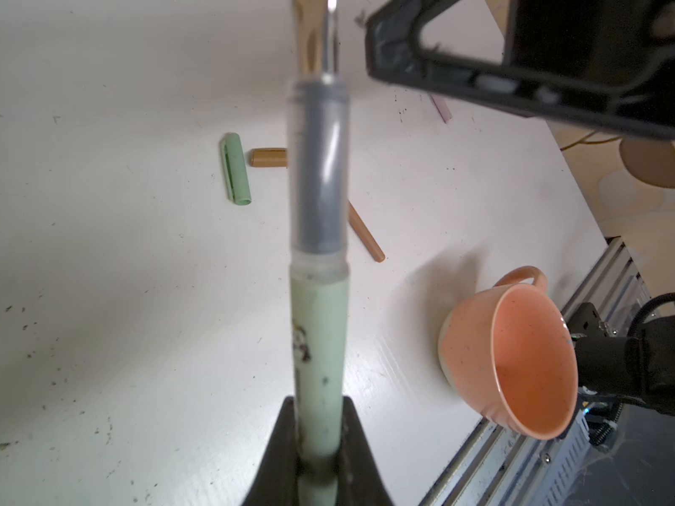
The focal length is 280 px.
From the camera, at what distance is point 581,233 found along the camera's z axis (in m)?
0.500

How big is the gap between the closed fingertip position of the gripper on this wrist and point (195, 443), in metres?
0.148

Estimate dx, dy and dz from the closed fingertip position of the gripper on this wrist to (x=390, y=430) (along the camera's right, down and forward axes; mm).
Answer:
(54, 99, 164)

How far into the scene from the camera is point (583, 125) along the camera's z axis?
7.6cm

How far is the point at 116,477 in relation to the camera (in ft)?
0.538

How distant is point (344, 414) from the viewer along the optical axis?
81mm

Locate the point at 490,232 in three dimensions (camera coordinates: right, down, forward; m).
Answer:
(0.199, -0.025, 0.386)

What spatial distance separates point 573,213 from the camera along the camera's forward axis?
0.501 m

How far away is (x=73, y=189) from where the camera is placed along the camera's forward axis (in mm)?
183

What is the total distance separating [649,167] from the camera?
20.20 inches

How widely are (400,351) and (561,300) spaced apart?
0.983ft

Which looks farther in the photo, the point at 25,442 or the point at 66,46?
the point at 66,46

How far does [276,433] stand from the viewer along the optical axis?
0.074m

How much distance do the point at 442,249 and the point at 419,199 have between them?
0.060m

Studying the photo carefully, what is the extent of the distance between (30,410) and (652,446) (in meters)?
0.723

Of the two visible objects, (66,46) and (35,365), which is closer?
(35,365)

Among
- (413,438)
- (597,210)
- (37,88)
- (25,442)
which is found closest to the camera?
(25,442)

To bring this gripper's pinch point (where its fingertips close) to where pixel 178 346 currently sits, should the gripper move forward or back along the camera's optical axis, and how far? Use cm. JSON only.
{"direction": "forward", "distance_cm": 10.0}

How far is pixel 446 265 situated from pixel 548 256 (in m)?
0.211

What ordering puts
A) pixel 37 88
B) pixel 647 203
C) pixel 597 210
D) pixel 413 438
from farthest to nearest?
pixel 597 210, pixel 647 203, pixel 413 438, pixel 37 88

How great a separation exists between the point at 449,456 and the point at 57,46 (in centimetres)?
46.5

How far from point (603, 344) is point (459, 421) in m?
0.209

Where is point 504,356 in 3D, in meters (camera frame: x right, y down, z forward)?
(0.179, 0.105, 0.320)

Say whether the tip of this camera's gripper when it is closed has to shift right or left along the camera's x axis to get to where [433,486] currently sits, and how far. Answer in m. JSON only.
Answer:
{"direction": "right", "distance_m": 0.095}

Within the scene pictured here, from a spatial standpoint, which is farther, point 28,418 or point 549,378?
point 549,378

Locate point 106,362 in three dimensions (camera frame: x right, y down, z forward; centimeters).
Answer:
(-15.0, 6.7, 17.3)

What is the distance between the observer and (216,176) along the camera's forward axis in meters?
0.231
